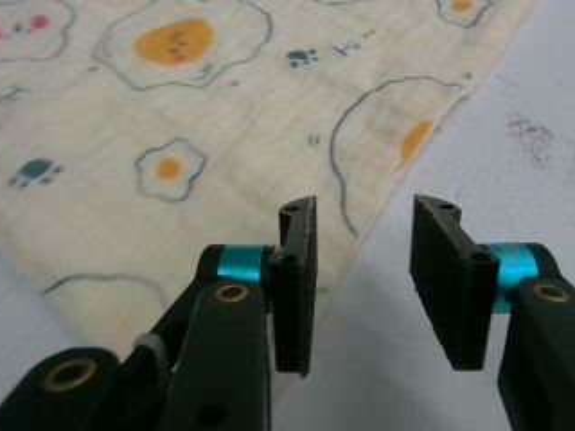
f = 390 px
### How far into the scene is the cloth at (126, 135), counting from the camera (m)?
0.169 m

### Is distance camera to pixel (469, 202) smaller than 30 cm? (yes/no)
yes

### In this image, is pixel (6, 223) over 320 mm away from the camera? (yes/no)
no

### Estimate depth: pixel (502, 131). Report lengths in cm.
14.9 cm

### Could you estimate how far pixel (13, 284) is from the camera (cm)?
13.9 cm

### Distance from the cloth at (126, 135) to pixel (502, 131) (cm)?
15.4 cm

